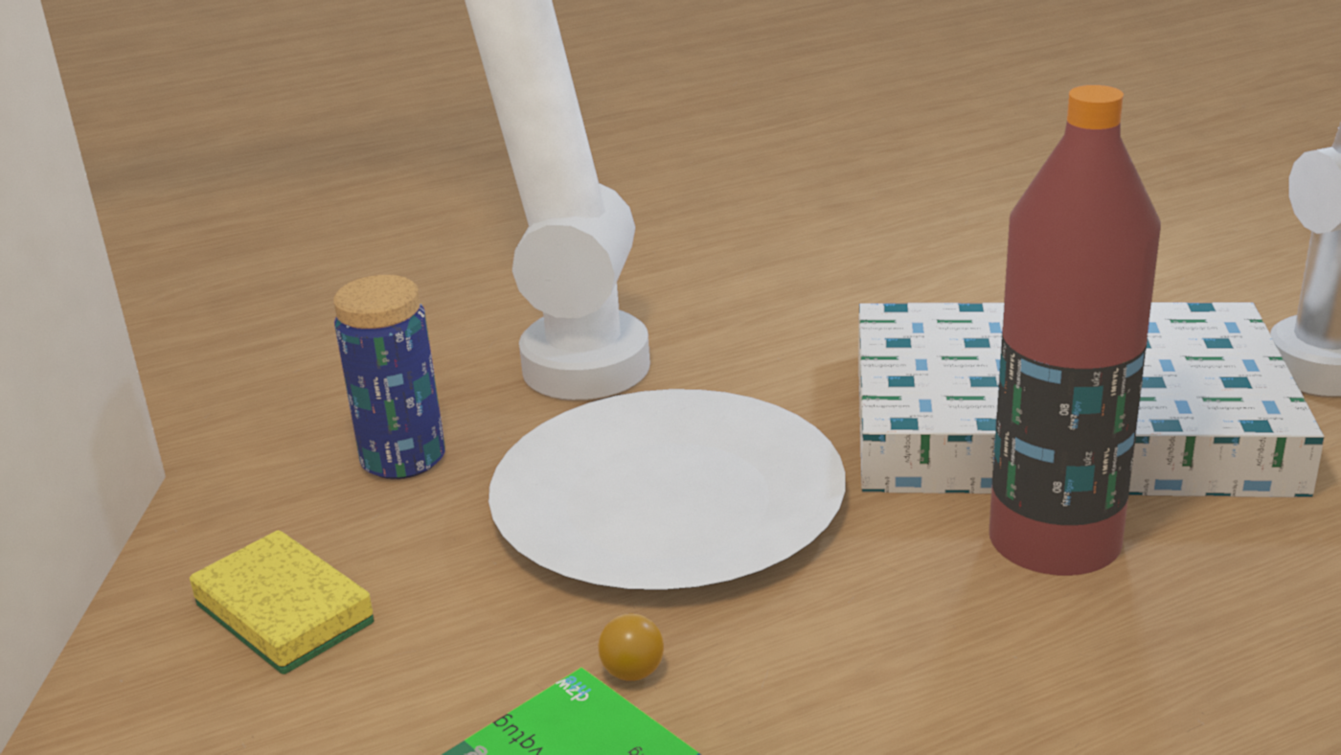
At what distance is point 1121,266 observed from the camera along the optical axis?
0.861 meters

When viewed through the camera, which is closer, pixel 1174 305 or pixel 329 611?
pixel 329 611

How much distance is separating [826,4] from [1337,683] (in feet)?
4.819

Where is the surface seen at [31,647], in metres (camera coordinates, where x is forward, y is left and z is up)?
(0.916, 0.393, -0.166)

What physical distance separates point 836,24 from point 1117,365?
4.114 ft

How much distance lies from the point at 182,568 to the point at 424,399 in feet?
0.671

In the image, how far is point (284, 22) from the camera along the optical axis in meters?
2.206

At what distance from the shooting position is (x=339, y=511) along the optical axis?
1078mm

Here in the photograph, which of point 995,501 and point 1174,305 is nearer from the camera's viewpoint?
point 995,501

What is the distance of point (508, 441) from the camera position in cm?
115.0

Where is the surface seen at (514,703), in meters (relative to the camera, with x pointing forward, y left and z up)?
(0.890, 0.093, -0.195)

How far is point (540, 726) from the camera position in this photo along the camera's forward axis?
2.623 ft

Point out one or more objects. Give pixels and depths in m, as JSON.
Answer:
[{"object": "bottle", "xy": [1073, 348], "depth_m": 0.887}, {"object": "jar", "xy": [389, 376], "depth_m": 1.061}]

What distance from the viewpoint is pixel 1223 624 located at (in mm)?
919

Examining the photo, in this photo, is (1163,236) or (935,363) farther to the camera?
(1163,236)

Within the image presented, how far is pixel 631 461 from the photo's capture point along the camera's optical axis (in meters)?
1.108

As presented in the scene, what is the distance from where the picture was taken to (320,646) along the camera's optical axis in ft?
3.075

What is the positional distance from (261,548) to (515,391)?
0.924 ft
